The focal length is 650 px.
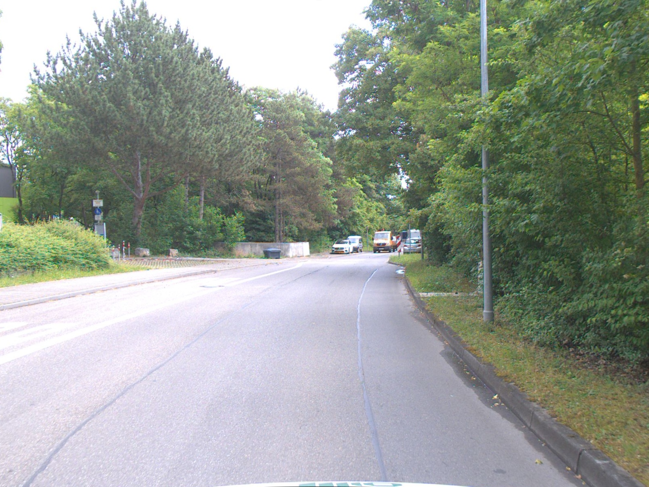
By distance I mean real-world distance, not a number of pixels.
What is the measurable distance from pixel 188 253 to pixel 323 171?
21.3 meters

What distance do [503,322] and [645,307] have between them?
151 inches

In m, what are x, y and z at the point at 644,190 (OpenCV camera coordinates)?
(3.37, -0.53, 6.94)

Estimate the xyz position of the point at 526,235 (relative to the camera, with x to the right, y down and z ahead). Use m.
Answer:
(2.82, -0.10, 9.16)

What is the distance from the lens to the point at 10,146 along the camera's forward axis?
5972cm

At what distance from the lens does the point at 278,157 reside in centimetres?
5496

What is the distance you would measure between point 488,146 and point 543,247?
1.60 m

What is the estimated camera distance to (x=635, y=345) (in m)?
7.20

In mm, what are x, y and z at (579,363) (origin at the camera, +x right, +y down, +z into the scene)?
(2737, 1227, 7067)

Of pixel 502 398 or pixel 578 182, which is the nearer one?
pixel 502 398

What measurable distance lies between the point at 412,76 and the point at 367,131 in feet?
45.6

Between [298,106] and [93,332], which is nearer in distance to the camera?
[93,332]

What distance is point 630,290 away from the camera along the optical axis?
6.48m

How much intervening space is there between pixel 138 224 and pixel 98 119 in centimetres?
851

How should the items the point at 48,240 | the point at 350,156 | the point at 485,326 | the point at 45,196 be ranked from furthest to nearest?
the point at 45,196 → the point at 350,156 → the point at 48,240 → the point at 485,326

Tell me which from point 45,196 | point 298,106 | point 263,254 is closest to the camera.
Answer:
point 263,254

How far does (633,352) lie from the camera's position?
6.31 m

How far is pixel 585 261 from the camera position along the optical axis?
8.41m

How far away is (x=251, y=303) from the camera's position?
14.9 m

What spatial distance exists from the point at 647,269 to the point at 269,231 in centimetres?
5201

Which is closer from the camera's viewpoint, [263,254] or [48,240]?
[48,240]

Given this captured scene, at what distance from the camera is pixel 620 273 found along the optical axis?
711cm

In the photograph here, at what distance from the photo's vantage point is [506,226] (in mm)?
9401
